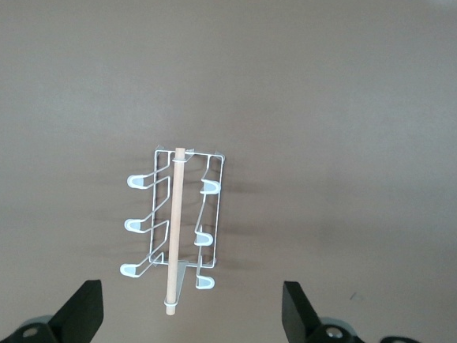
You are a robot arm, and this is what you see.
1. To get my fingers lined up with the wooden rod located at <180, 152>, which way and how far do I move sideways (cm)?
left 3.4
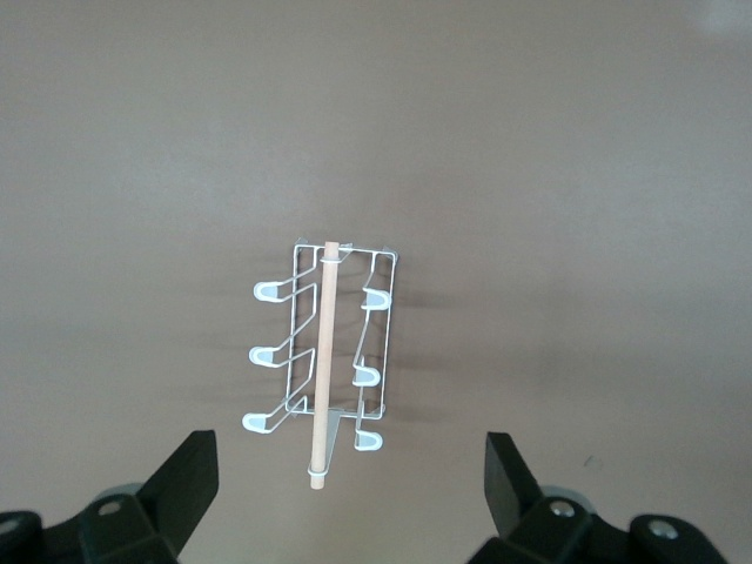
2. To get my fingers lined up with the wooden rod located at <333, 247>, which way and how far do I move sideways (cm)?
left 3.4
